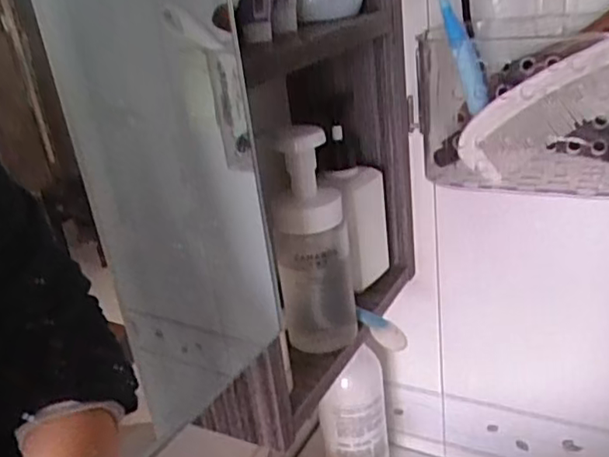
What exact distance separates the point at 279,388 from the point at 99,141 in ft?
1.711

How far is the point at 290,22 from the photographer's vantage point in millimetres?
415

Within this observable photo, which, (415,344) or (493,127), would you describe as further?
(415,344)

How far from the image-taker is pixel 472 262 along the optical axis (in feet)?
1.725

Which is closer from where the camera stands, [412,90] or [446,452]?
[412,90]

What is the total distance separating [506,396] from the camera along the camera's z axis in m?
0.626

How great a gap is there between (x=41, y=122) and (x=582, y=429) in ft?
2.367

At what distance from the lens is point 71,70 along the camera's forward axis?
2.391 ft

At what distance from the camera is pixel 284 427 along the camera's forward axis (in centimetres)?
39.8

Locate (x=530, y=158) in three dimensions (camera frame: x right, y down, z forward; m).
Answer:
(0.152, -0.047, 0.418)

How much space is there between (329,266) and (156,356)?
0.573 m

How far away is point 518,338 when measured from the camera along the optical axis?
0.571 metres

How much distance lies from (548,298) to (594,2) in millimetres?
233

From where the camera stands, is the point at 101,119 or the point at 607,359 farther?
the point at 101,119

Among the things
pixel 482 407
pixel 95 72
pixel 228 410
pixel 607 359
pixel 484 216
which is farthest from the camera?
pixel 95 72

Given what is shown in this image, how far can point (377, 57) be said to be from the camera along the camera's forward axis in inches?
19.91

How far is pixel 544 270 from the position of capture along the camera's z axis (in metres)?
0.496

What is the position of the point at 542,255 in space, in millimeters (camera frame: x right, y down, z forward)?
(185, 21, 482)

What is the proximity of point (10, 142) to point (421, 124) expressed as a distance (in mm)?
602

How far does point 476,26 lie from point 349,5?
0.342 ft

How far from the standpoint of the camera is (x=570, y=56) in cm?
37.5

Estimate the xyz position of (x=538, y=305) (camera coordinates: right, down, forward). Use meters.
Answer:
(0.201, 0.066, 0.532)

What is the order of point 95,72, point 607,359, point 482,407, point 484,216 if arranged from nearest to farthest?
point 484,216 → point 607,359 → point 482,407 → point 95,72
